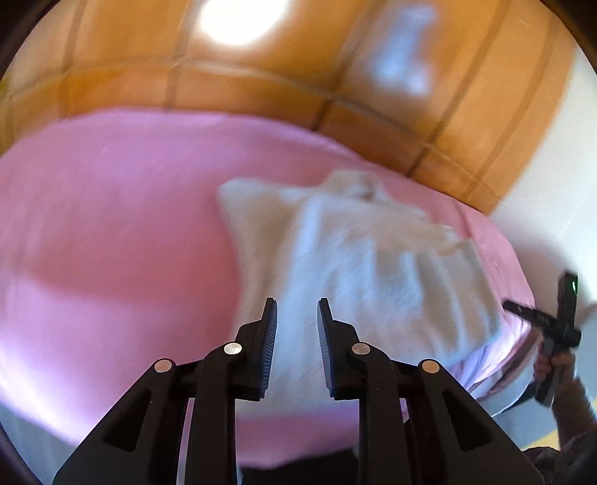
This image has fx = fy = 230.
Q: How far from the camera would you say the surface at <432, 80> is?
[a] 443mm
[b] 270mm
A: [a]
Q: What distance separates the surface at <289, 376> from the camera?
[a] 178mm
[b] 111mm
A: [a]
Q: Looking at this photo, is the surface at <456, 204> or the surface at <362, 377> farther from where the picture was taken?
[a] the surface at <362, 377>
[b] the surface at <456, 204>
A: [b]
Q: What is the direct line distance between the surface at <432, 80> and the surface at <172, 284>?
[a] 1518mm
[b] 774mm
[c] 395mm
[d] 201mm
A: [b]
Q: Checking: how far is the surface at <208, 382> from my camera right now?
[a] 29mm
[b] 58mm
[c] 117mm
A: [b]
